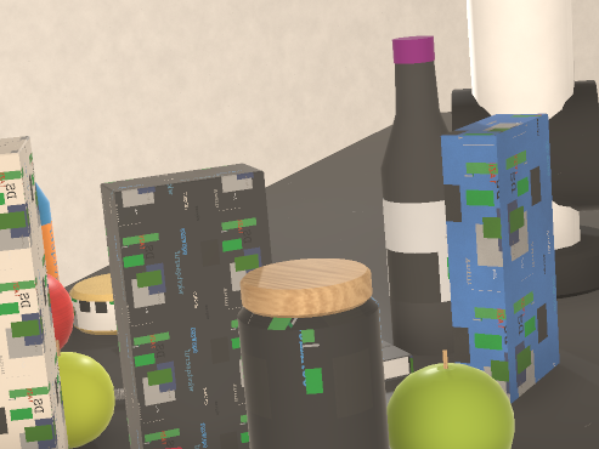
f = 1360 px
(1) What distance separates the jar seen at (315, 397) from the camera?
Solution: 69.3 cm.
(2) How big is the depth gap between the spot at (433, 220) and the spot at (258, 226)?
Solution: 19.1 cm.
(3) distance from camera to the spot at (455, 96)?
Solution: 115.1 cm.
